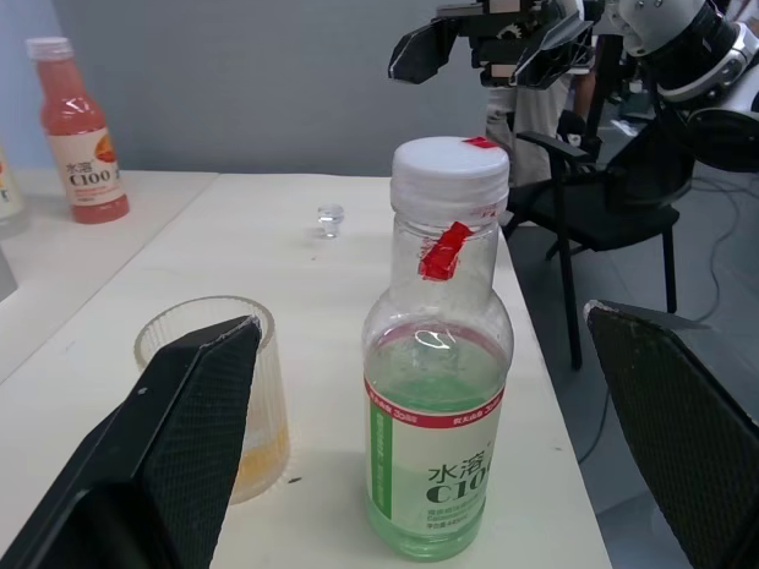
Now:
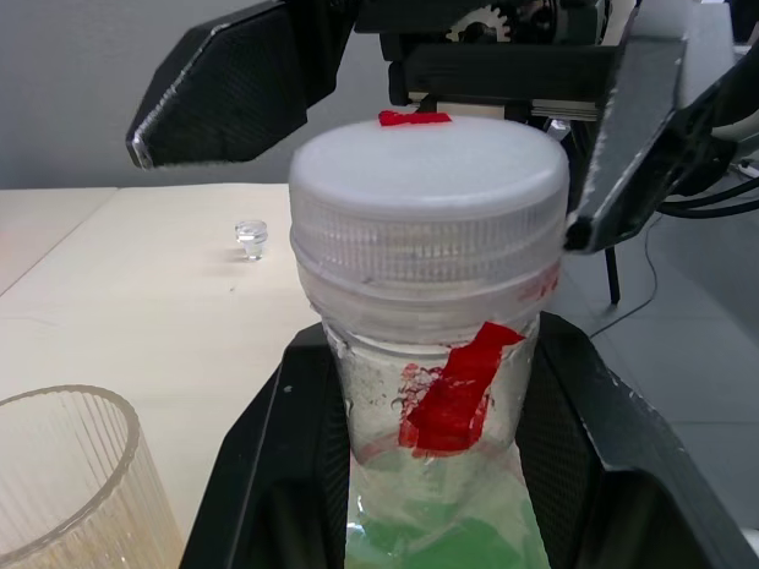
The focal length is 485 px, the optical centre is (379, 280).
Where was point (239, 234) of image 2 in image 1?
[321, 215]
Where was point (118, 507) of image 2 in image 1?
[263, 363]
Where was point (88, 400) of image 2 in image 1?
[240, 304]
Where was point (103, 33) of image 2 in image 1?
[216, 44]
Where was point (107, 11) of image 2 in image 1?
[221, 26]
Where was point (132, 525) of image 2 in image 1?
[267, 380]
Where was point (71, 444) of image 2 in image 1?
hidden
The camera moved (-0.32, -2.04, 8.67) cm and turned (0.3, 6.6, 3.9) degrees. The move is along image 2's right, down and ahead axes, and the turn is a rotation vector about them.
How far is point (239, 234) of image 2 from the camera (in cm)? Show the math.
Match in image 1: (321, 215)
Lens distortion: small
Corrected for the turn = (321, 215) rotated by (-0.3, -6.6, -3.9) degrees = (259, 222)
Disparity in x = 259 - 239 = 20 px
Pixels from centre = 259 - 379 = -120 px
Depth = (focal length * move right - pixels from centre * move ahead) / disparity = (485 * (-0.32) - (-120) * 8.67) / 20 = (-155.2 - (-1040.4)) / 20 = 885.2 / 20 = 44.3 cm
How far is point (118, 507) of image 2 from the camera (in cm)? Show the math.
Match in image 1: (263, 363)
Lens distortion: small
Corrected for the turn = (263, 363) rotated by (-0.3, -6.6, -3.9) degrees = (208, 378)
Disparity in y = 378 - 507 = -129 px
Pixels from centre = 378 - 280 = 98 px
Depth = (focal length * move down - pixels from centre * move ahead) / disparity = (485 * (-2.04) - 98 * 8.67) / (-129) = (-989.4 - 849.66) / (-129) = -1839.06 / (-129) = 14.3 cm
